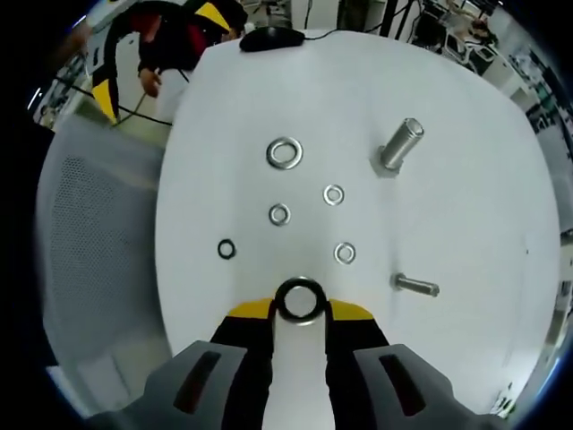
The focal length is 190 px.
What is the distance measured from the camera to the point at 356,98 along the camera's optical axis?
189 mm

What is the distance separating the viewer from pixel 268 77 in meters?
0.204

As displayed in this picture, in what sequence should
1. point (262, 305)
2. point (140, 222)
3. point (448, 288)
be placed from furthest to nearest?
point (140, 222) > point (448, 288) > point (262, 305)

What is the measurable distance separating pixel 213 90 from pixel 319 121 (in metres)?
0.163

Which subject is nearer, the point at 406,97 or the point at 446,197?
the point at 446,197

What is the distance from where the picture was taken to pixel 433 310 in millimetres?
140

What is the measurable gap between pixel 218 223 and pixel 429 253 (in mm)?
209

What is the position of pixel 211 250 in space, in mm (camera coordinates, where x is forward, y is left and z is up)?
(166, 77, -29)

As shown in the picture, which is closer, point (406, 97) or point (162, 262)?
point (162, 262)

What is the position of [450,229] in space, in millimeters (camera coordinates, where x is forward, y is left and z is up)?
(154, -172, -12)

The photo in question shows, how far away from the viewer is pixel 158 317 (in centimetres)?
16.3

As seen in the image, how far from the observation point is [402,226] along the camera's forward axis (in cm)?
15.9

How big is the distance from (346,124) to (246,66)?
18.4 centimetres

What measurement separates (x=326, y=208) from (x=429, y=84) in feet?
0.968

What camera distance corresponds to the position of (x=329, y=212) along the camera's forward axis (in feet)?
0.544

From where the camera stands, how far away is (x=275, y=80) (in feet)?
0.661

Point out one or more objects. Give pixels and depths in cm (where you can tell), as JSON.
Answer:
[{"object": "large washer", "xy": [300, 283], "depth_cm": 13.0}, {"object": "counter", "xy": [466, 206]}]

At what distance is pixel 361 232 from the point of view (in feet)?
0.528
